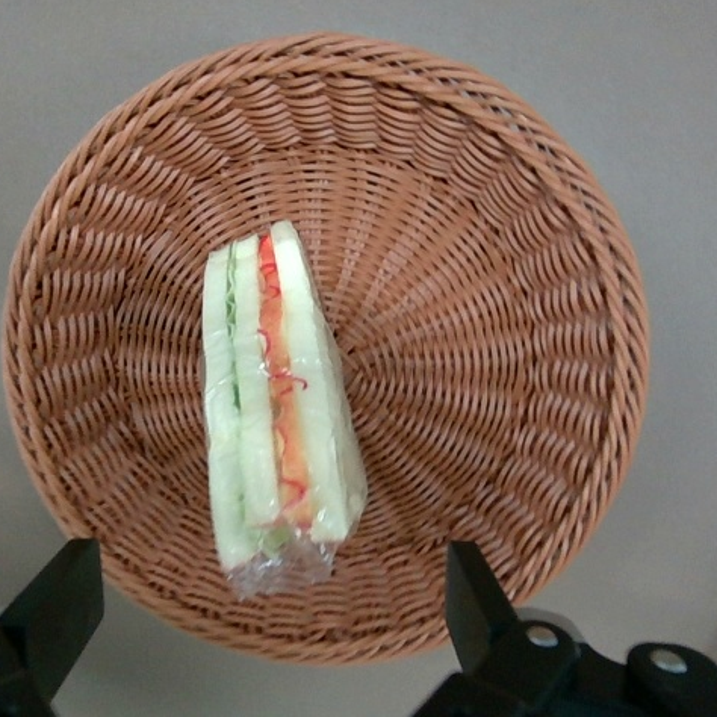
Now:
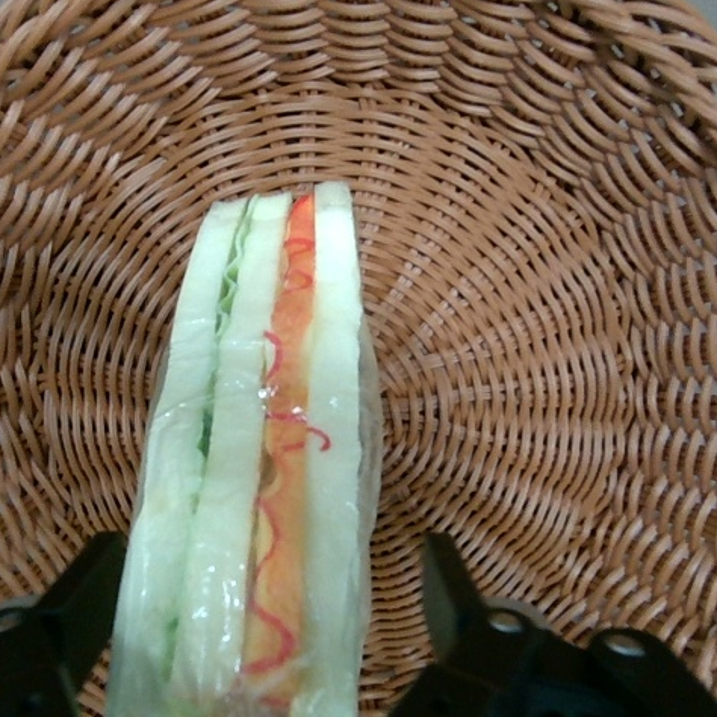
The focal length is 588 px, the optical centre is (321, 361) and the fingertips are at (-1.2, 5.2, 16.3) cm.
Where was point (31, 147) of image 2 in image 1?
[116, 211]
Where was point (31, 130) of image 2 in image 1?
[116, 201]
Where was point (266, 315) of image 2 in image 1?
[256, 318]
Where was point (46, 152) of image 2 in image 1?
[125, 212]
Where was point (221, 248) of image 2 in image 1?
[220, 283]
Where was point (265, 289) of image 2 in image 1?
[252, 303]
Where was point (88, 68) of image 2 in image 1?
[150, 159]
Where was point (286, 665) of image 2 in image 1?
[303, 502]
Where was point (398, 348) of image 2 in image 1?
[353, 317]
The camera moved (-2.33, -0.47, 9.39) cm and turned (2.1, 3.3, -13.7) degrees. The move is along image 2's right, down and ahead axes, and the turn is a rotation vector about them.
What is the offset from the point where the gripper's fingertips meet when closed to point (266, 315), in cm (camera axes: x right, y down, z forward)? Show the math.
In image 1: (256, 318)
Lens distortion: small
With the camera's turn undone = (256, 318) rotated by (-2.1, -3.3, 13.7) degrees = (232, 321)
Shift in x = 232 - 266 = -34 px
Pixels from centre = 232 - 321 = -89 px
Depth = (focal length · move right - pixels from centre · move ahead) / shift = (588 · (-2.33) - (-89) · 9.39) / (-34) = (-1370.04 - (-835.71)) / (-34) = -534.33 / (-34) = 15.7 cm
Right of the camera = (x - centre x) · depth / focal length = (266 - 321) · 15.7 / 588 = -1.5 cm
Down from the camera = (y - centre y) · depth / focal length = (315 - 361) · 15.7 / 588 = -1.2 cm
Offset = (right, down, depth) - fingertips = (-1.5, -1.2, 15.7) - (-1.2, 5.2, 16.3) = (-0.3, -6.4, -0.6) cm
Would closing now pinch that exact spot? no
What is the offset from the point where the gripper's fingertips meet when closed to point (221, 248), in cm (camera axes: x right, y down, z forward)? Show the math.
In image 1: (220, 283)
Lens distortion: small
With the camera's turn undone = (220, 283) rotated by (-2.1, -3.3, 13.7) degrees = (205, 278)
Shift in y = 278 - 248 = 30 px
Pixels from centre = 278 - 361 = -83 px
Depth = (focal length · move down - pixels from centre · move ahead) / shift = (588 · (-0.47) - (-83) · 9.39) / 30 = (-276.36 - (-779.37)) / 30 = 503.01 / 30 = 16.8 cm
Right of the camera = (x - centre x) · depth / focal length = (221 - 321) · 16.8 / 588 = -2.9 cm
Down from the camera = (y - centre y) · depth / focal length = (248 - 361) · 16.8 / 588 = -3.2 cm
Offset = (right, down, depth) - fingertips = (-2.9, -3.2, 16.8) - (-1.2, 5.2, 16.3) = (-1.7, -8.4, 0.5) cm
Would closing now pinch that exact spot? no
